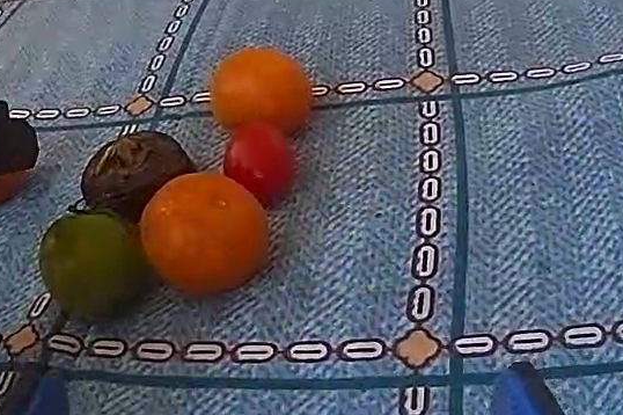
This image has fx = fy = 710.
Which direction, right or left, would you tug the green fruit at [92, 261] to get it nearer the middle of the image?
right
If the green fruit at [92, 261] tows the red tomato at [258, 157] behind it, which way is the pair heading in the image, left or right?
left
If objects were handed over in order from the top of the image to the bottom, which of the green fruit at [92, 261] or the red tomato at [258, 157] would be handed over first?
the red tomato
